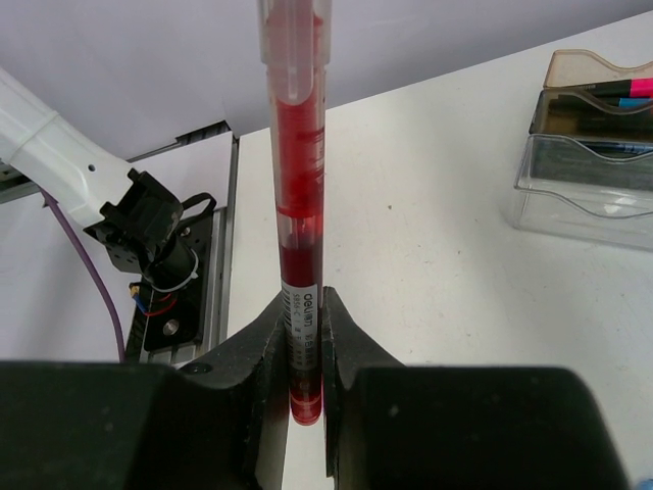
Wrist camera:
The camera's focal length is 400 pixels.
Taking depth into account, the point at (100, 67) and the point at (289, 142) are 0.688 m apart.
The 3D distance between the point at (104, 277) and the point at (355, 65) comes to 0.502 m.
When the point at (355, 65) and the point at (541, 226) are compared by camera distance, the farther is the point at (355, 65).
